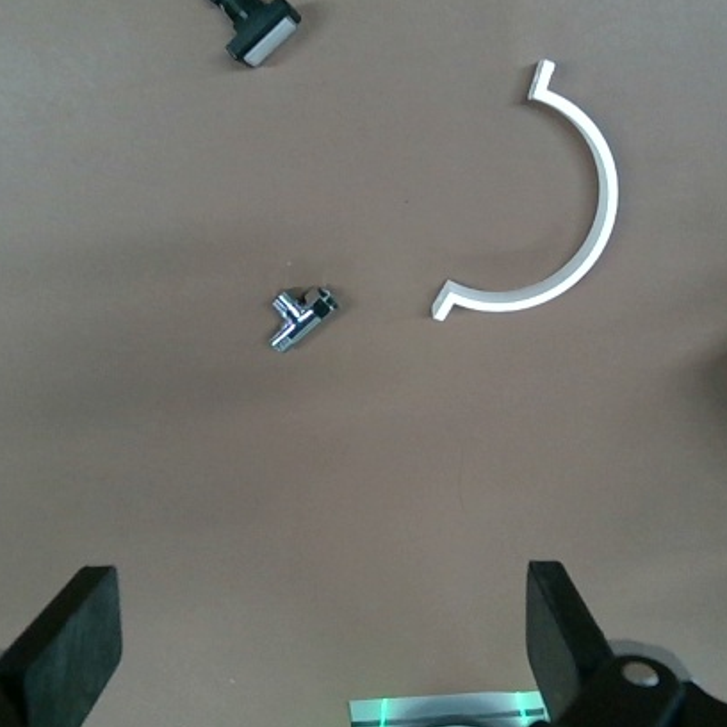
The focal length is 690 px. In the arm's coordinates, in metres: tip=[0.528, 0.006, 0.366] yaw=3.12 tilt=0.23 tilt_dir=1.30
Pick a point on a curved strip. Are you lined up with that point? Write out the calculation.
Curved strip: pixel (455, 296)
Spot straight below the gripper: (385, 247)
Gap right in the picture ~ 0.052 m
Gap up in the picture ~ -0.034 m
Picture right, in the arm's axes = (cos(yaw), sin(yaw)) = (cos(3.12), sin(3.12)) = (-1.000, 0.022)
Picture up, in the arm's axes = (-sin(yaw), cos(yaw)) = (-0.022, -1.000)
Move = gap right * picture right + gap up * picture up = 0.052 * (-1.000, 0.022) + (-0.034) * (-0.022, -1.000) = (-0.051, 0.035) m
Target = tip + move = (0.528, 0.006) + (-0.051, 0.035) = (0.477, 0.041) m
Distance to move = sqrt((-0.051)**2 + 0.035**2) = 0.062 m
Lined up (within 0.02 m)? 0.062 >= 0.02, so no
